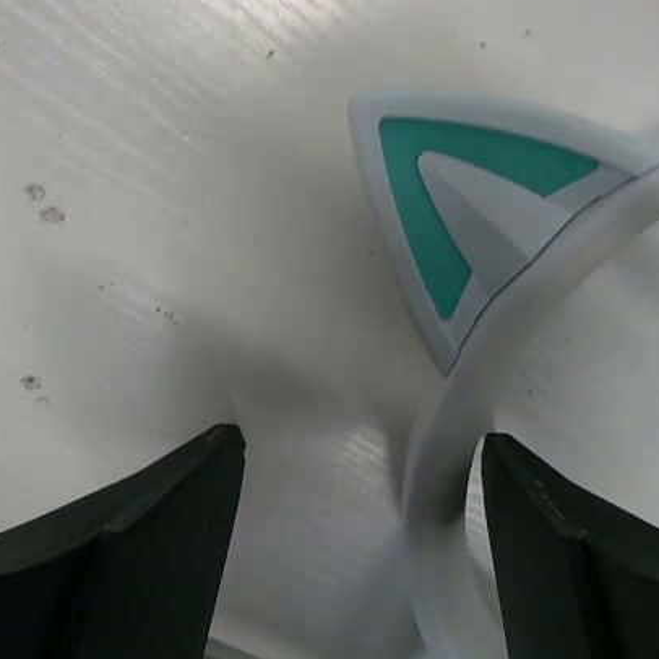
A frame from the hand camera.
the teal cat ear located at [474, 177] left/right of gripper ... right
